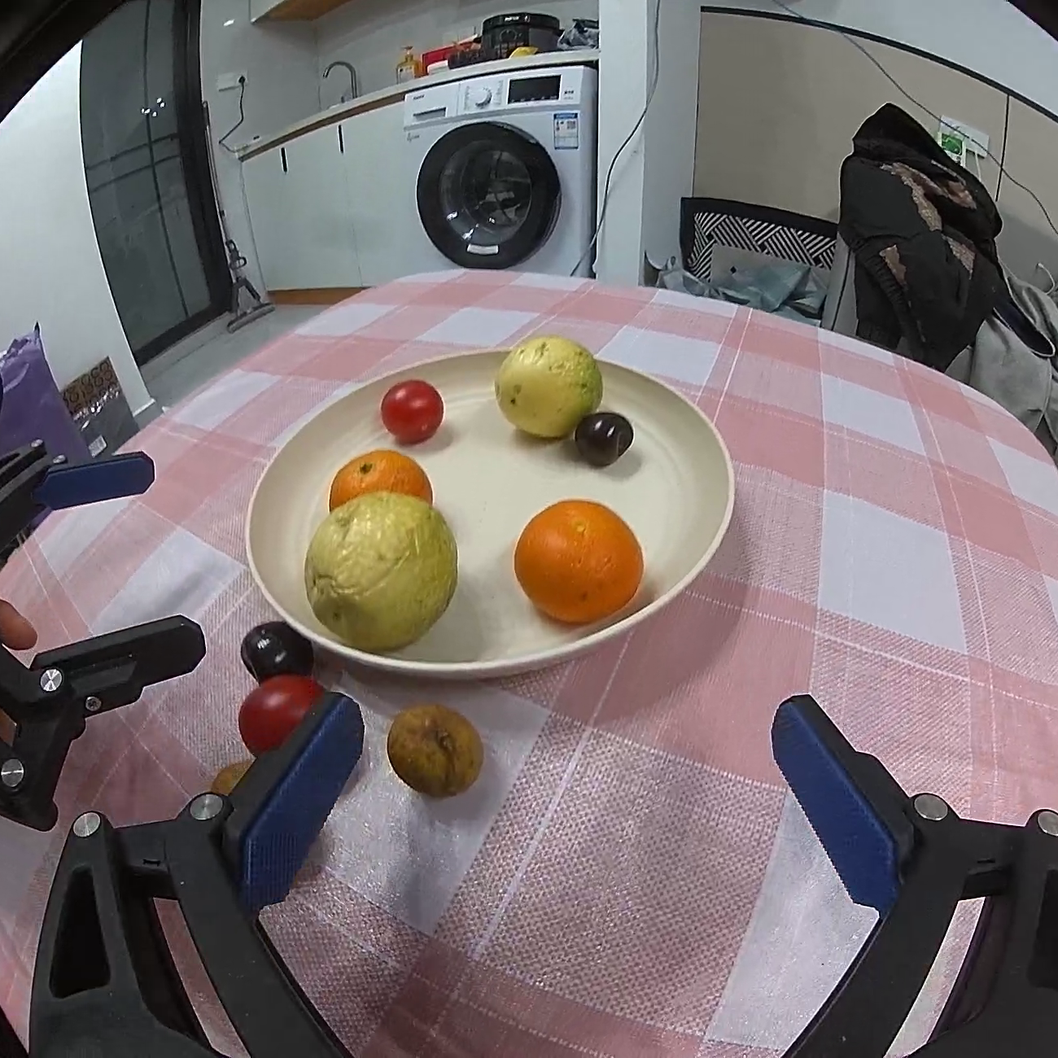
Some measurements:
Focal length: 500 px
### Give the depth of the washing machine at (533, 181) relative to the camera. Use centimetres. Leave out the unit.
103.3

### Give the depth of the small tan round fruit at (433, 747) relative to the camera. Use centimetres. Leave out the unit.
11.5

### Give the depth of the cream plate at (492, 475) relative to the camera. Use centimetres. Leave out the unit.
21.8

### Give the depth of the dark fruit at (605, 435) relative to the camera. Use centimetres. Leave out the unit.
20.9

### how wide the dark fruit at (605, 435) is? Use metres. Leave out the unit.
0.025

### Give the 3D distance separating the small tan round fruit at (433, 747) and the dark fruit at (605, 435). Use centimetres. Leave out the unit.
14.6

